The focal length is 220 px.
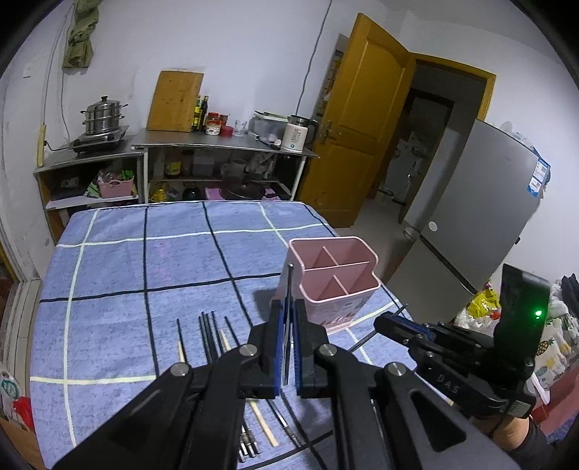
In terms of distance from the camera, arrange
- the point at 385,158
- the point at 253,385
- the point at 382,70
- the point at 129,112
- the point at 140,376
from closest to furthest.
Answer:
the point at 253,385, the point at 140,376, the point at 129,112, the point at 382,70, the point at 385,158

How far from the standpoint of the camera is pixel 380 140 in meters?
1.71

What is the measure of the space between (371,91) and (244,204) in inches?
59.51

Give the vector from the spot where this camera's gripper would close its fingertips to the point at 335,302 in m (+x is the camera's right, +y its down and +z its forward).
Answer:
(0.069, 0.040, 0.170)

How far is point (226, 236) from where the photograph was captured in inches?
20.02

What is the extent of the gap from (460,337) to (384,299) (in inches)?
12.59

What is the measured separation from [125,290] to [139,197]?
0.99m

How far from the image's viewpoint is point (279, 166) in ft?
5.73

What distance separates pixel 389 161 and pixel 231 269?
3.50 m

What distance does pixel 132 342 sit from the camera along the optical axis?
0.824 feet

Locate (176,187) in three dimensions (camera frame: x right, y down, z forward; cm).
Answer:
(-81.1, -44.9, 146.8)

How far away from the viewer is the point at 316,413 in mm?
249

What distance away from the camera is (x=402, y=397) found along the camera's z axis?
4.9 centimetres

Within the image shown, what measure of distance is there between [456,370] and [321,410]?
0.21 metres

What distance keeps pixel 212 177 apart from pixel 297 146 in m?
0.64

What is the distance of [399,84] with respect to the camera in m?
1.35

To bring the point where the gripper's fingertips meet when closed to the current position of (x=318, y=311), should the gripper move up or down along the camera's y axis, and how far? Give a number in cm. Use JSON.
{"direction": "down", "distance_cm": 5.4}

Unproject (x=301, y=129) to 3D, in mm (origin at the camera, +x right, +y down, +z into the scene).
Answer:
(94, -739, 1243)

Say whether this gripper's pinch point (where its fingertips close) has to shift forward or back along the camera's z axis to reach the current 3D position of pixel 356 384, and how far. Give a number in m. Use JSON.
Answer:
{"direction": "back", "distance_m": 0.071}

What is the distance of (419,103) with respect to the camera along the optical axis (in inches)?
95.83

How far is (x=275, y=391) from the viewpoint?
6.6 cm

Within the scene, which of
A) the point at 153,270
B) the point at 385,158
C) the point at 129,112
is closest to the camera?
the point at 153,270

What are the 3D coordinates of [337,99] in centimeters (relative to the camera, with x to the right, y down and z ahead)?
(36.3, -104.7, 128.2)

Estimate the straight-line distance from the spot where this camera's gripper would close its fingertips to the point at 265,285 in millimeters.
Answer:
295

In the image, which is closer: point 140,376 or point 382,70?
point 140,376

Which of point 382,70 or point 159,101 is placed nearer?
point 159,101

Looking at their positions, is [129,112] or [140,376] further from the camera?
[129,112]
